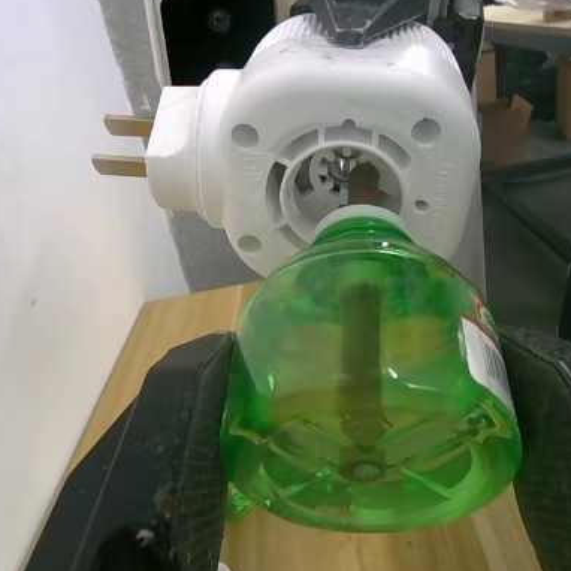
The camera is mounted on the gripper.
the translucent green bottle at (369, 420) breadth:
4 cm
